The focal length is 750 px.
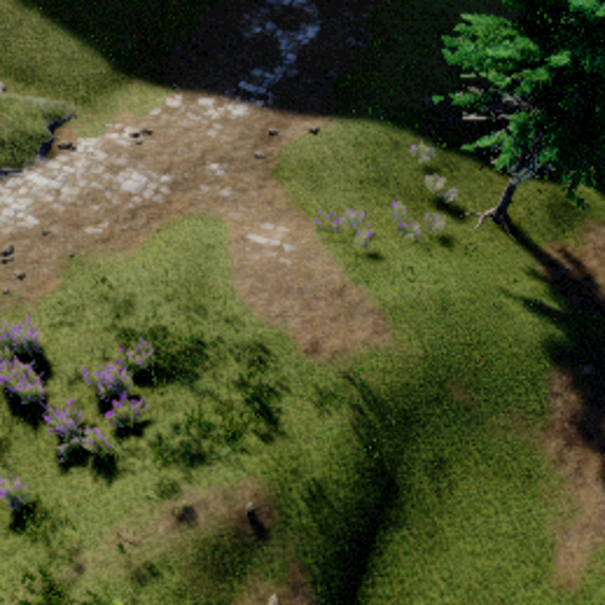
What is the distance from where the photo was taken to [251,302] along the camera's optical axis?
16.3 m

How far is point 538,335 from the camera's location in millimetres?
16390

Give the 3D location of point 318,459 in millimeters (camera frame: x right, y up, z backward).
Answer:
(389, -2815, -13618)

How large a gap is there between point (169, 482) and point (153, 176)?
373 inches

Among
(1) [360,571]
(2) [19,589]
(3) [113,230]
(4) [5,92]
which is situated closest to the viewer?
(2) [19,589]

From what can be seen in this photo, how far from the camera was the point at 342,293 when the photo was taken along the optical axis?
16573mm

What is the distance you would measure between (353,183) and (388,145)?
165 centimetres

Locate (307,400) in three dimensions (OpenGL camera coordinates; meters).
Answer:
(0.20, -1.88, -14.53)

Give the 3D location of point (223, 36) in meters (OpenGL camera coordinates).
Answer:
(-2.15, 7.93, -23.25)

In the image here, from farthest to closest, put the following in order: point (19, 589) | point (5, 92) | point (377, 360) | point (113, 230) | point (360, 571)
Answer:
point (5, 92), point (113, 230), point (377, 360), point (360, 571), point (19, 589)

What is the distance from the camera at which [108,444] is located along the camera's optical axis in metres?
13.4

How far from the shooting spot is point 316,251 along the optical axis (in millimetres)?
17739

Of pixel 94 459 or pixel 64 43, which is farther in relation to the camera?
pixel 64 43

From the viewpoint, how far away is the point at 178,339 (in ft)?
51.2

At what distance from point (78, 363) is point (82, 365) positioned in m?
0.12

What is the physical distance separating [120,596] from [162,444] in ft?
8.82

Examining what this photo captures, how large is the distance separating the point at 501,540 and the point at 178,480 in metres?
6.00

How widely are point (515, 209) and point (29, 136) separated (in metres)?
12.3

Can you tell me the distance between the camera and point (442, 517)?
14.0 m

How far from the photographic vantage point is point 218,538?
479 inches

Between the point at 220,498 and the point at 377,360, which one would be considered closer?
the point at 220,498

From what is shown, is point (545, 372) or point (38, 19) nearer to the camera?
point (545, 372)

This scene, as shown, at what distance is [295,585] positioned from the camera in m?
12.2
